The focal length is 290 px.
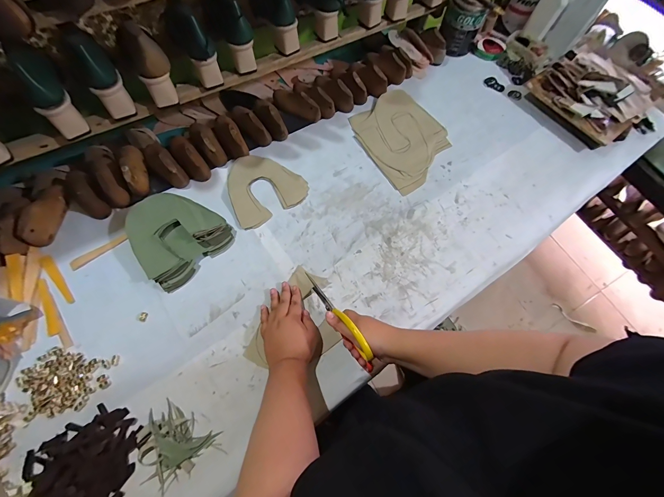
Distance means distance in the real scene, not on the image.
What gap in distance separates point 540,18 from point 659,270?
3.591 feet

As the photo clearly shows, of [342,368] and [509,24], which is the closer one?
[342,368]

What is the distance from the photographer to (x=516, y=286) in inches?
55.86

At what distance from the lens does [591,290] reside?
1.482m

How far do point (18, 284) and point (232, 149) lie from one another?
0.484m

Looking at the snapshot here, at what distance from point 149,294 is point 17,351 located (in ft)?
0.745

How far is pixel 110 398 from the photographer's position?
1.652 ft

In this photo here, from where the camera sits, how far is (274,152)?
71.2 cm

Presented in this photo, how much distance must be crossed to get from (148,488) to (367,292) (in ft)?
1.569

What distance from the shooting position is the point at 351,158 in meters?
0.729

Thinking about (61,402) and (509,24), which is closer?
(61,402)

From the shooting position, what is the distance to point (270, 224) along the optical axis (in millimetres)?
648

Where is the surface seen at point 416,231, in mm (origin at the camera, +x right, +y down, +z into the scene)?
(190, -38, 662)

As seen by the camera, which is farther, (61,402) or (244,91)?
(244,91)

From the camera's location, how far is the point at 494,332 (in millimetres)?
397

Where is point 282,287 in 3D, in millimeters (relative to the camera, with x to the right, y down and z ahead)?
(-99, 79, 586)

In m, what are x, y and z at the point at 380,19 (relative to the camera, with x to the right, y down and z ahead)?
(0.126, -0.594, 0.762)

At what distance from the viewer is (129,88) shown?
0.601 m

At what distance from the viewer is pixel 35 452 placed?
468mm

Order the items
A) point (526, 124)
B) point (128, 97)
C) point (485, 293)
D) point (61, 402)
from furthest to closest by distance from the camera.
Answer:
point (485, 293) → point (526, 124) → point (128, 97) → point (61, 402)

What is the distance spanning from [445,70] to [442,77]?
3.5 centimetres

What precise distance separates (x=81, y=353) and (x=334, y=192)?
0.582m

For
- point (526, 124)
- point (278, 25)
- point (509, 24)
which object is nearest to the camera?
point (278, 25)
